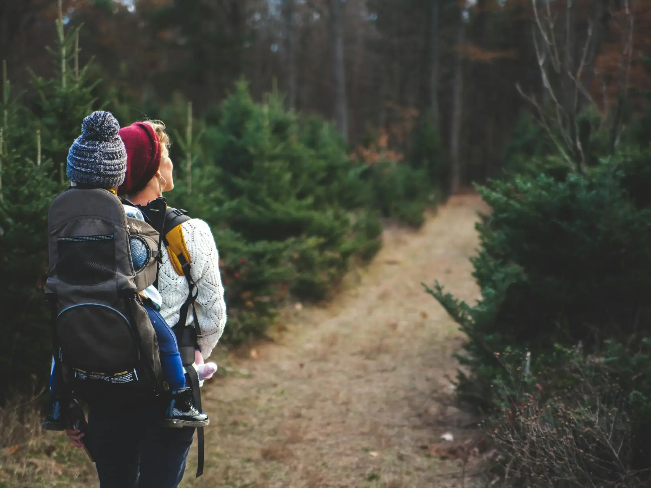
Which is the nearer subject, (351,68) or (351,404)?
(351,404)

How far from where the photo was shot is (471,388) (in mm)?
5372

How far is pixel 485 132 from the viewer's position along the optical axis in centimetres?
3438

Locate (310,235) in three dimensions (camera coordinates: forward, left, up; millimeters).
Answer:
(9567, 241, 141)

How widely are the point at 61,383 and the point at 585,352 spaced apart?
4202 millimetres

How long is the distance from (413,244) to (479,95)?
2198 cm

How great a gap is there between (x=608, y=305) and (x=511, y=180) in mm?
3625

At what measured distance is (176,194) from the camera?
20.1ft

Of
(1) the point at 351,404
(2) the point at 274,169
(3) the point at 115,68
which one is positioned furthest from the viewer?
(3) the point at 115,68

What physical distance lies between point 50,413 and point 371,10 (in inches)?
1313

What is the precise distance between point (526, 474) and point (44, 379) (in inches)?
140

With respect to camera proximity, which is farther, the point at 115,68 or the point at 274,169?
the point at 115,68

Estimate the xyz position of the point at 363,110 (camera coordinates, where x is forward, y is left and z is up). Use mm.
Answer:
(35249, -2201, 7731)

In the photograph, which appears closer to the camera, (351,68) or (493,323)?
(493,323)

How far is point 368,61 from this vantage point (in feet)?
113

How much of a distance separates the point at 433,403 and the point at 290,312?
369 centimetres

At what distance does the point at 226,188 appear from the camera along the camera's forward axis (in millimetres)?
8890

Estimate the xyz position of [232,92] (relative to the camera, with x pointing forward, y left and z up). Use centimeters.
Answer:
(2295, 352, 575)

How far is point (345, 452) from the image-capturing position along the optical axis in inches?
194

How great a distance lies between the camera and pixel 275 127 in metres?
9.52

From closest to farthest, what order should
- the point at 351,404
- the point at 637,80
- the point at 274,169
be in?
the point at 351,404 → the point at 274,169 → the point at 637,80

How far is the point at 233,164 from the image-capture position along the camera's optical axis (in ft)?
29.5

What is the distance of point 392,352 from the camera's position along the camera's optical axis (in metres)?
7.73
